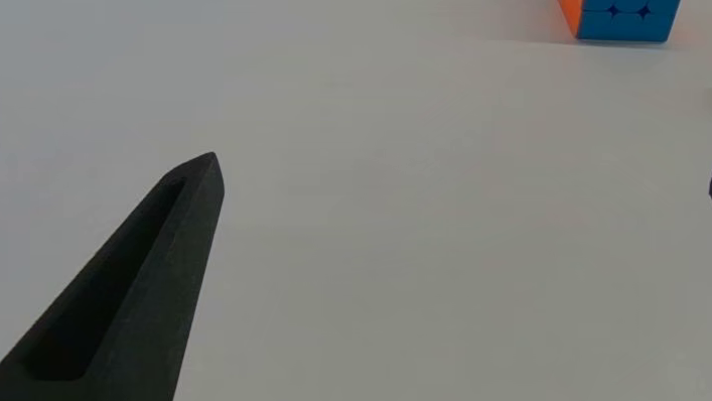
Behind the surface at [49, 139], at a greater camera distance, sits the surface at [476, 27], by 78 mm.
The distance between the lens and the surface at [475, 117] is 310 mm.
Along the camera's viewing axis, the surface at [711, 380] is 197 mm out.
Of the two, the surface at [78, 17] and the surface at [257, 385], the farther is the surface at [78, 17].
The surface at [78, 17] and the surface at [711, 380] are 370 mm apart.
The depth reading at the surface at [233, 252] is 246 mm.
